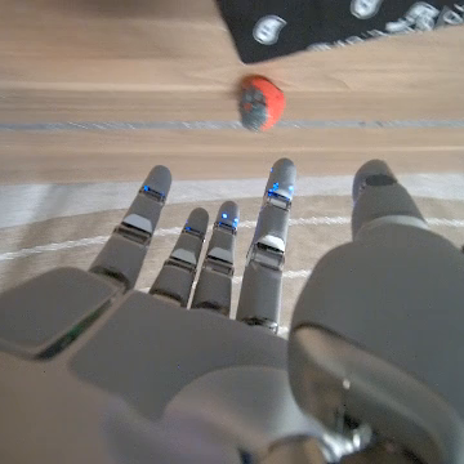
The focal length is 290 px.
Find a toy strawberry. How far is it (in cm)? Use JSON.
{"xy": [262, 102], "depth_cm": 25.7}
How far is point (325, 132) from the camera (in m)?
0.400
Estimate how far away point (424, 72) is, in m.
0.275
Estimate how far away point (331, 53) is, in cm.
23.7
